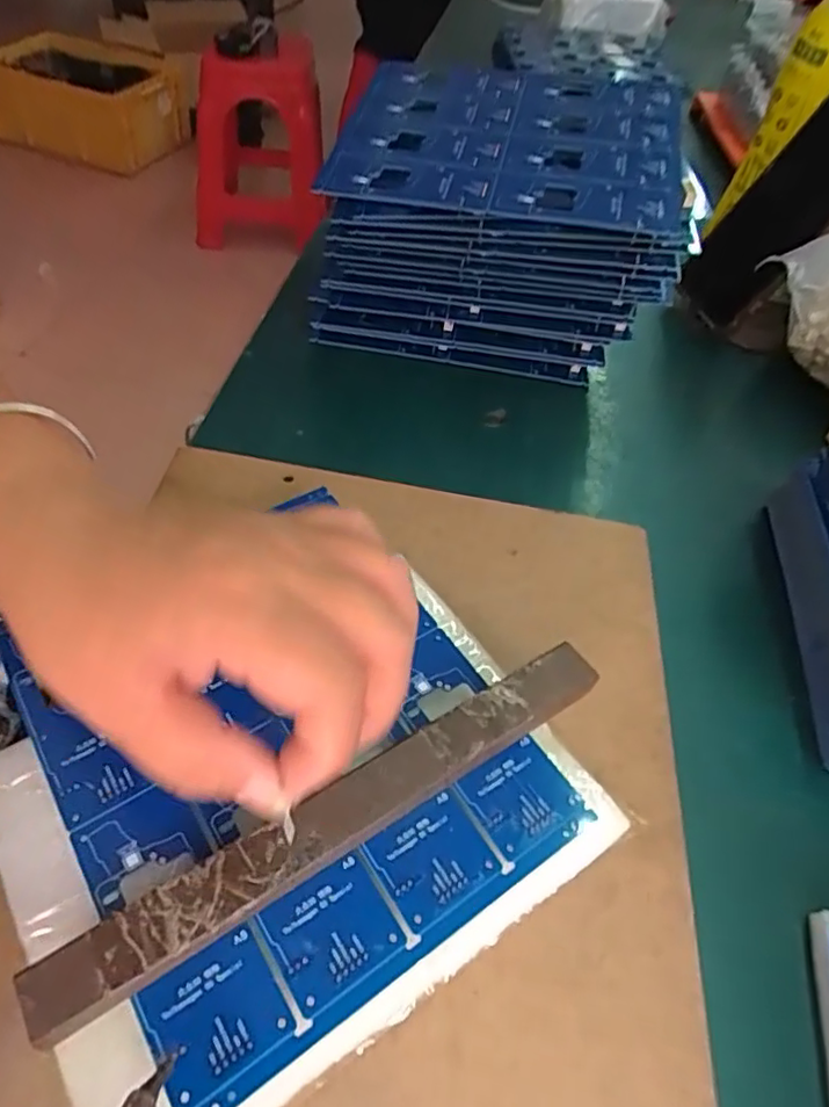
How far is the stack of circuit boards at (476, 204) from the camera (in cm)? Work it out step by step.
Opposite edges: (326, 230), (687, 228)
Physical size ≈ 23.8 cm
Size in pixels = sqrt((687 - 326)^2 + (230 - 228)^2) = 361 px
Focal length ≈ 660 px
Depth = focal length * physical size / size in pixels = 660 * 23.8 / 361 = 43.5 cm
